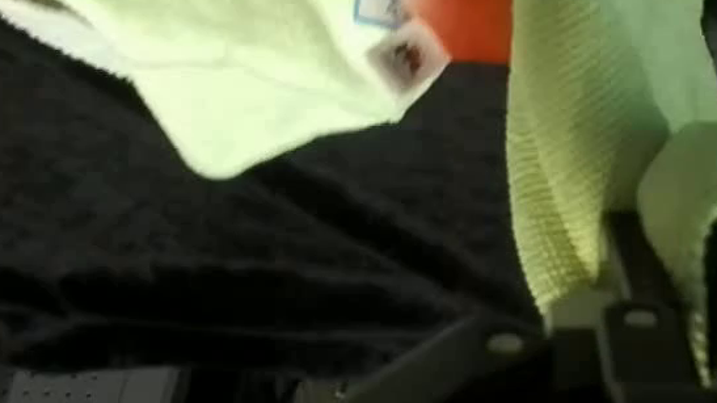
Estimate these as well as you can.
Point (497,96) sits 42.8 centimetres from the camera.
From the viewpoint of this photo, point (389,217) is 49.9 centimetres away.
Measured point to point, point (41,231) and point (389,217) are 18.4 centimetres apart.
